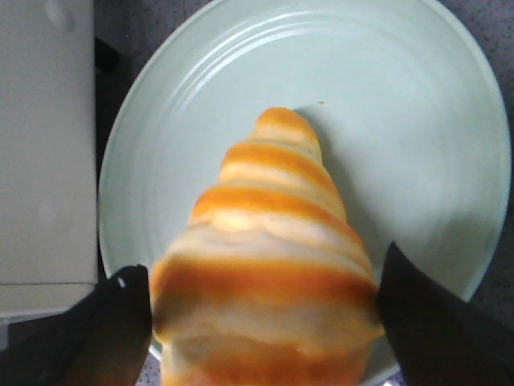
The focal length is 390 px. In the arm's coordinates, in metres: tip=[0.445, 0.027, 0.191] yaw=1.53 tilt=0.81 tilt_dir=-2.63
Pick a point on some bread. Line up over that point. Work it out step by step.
Bread: at (263, 289)
Going straight down, the gripper lands at: (264, 292)
Offset right in the picture ≈ 0.004 m
Offset up in the picture ≈ 0.000 m
Picture right, in the arm's axes = (cos(yaw), sin(yaw)) = (cos(1.53), sin(1.53)) = (0.041, 0.999)
Picture up, in the arm's axes = (-sin(yaw), cos(yaw)) = (-0.999, 0.041)
Move = offset right * picture right + offset up * picture up = 0.004 * (0.041, 0.999) + 0.000 * (-0.999, 0.041) = (0.000, 0.004) m
Goal = tip + move = (0.445, 0.027) + (0.000, 0.004) = (0.445, 0.031) m
Length of the move = sqrt(0.000^2 + 0.004^2) = 0.004 m
Lined up before moving (within 0.02 m)? 0.004 < 0.02, so yes
